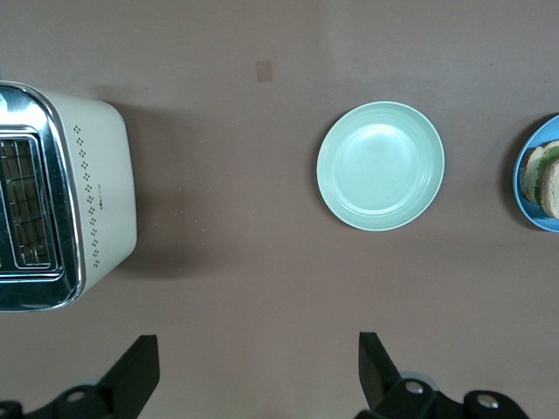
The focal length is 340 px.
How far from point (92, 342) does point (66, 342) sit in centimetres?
4.3

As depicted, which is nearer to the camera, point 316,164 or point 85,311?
point 316,164

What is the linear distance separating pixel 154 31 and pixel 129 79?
0.078 m

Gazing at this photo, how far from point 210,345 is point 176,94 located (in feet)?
1.395

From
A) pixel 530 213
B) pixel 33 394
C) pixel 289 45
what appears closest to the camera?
pixel 289 45

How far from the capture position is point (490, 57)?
0.511 metres

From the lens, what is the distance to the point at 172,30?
486 mm

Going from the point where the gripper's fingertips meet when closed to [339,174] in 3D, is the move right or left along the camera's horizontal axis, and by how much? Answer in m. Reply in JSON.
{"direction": "right", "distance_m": 0.100}

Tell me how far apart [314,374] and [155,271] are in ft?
1.121

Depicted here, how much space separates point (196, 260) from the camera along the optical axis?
56.4cm

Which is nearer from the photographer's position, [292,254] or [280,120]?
[280,120]

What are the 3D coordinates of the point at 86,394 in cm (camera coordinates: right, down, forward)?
(-6.1, 5.6, 10.4)

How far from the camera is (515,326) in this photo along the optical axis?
616mm

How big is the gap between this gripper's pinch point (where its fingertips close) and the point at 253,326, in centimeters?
45.4

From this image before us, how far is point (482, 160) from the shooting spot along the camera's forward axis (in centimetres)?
54.6

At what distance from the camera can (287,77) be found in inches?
19.92

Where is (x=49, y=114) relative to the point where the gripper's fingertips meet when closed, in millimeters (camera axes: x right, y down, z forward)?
(-223, -161, 171)

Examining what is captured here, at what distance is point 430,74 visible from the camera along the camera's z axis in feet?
1.683

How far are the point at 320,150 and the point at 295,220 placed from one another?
120 millimetres

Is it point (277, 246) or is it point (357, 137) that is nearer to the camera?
point (357, 137)

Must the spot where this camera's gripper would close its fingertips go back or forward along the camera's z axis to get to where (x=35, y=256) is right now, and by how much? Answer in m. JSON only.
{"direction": "forward", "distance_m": 0.210}

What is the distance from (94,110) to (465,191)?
0.565 m

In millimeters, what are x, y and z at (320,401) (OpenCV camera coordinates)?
(73, 356, 636)

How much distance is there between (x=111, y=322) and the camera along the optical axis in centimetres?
58.3

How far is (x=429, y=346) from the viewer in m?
0.618

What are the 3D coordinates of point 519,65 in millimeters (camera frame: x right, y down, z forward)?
(364, -226, 515)

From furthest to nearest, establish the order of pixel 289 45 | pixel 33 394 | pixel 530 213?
pixel 33 394 → pixel 530 213 → pixel 289 45
